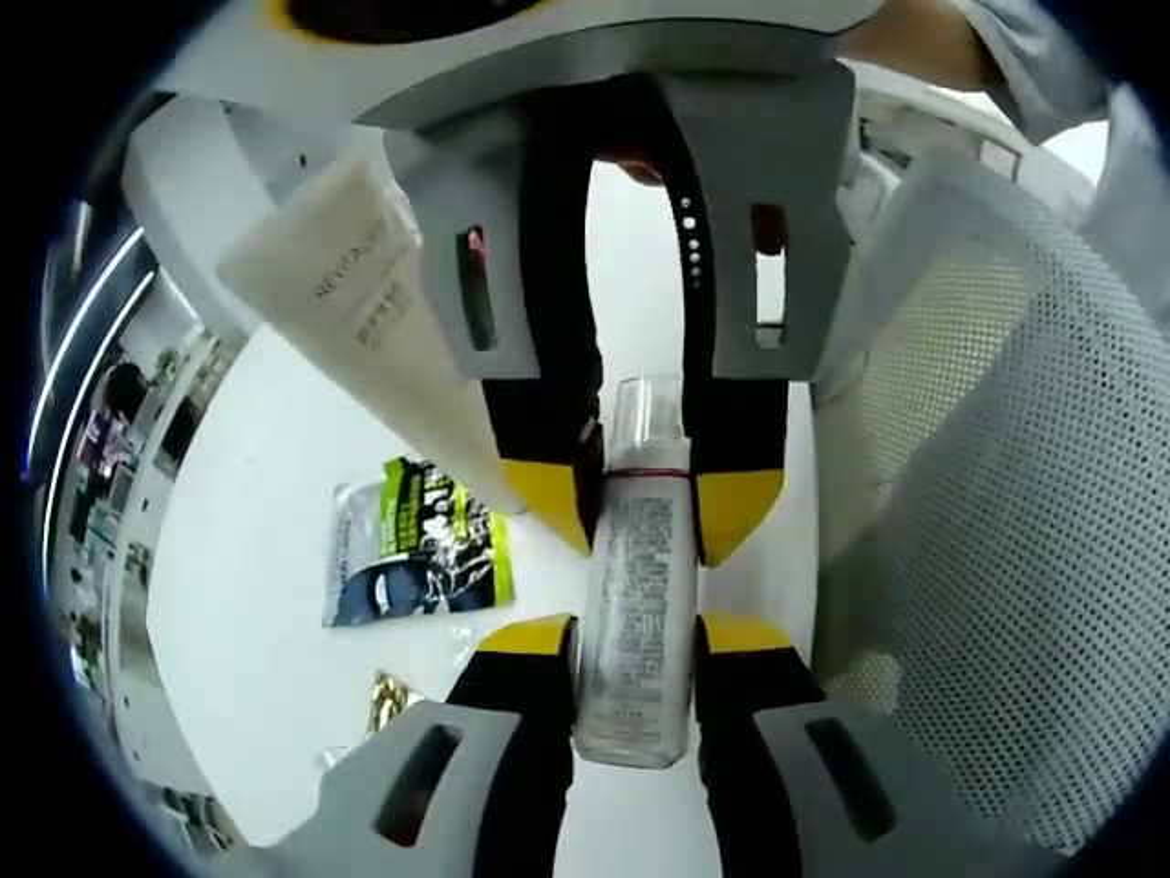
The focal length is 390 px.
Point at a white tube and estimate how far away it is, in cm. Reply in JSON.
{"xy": [644, 580], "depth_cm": 9.2}
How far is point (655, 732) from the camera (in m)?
0.071
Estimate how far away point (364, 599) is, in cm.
19.7
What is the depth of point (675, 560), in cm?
9.5
